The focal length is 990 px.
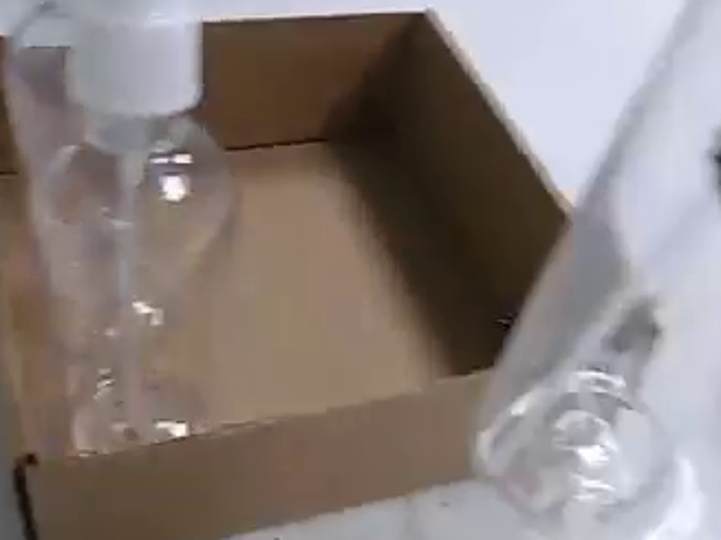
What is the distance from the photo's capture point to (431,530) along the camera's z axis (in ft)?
0.83

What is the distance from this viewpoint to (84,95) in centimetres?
19.5

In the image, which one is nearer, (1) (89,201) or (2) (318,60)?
(1) (89,201)

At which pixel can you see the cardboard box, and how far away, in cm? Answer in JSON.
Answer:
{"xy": [318, 278], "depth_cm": 30.6}

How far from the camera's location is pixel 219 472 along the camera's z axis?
0.22 metres

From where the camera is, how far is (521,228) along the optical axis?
299 millimetres

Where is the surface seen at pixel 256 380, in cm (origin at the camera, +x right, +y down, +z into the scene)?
(-2.9, 3.1, 27.6)

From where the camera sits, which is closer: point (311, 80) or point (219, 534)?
point (219, 534)

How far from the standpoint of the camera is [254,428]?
0.21m

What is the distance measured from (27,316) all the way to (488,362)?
0.435 ft

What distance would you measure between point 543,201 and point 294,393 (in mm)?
90

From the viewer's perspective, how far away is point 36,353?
270 mm

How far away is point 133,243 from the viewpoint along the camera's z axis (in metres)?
0.21

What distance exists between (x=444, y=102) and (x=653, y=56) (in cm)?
13.5

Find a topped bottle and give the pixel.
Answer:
(607, 344)

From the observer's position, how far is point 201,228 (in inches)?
8.57

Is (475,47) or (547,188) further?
(475,47)

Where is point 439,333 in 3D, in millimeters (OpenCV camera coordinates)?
(24, 19, 298)

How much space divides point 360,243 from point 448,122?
5.0cm
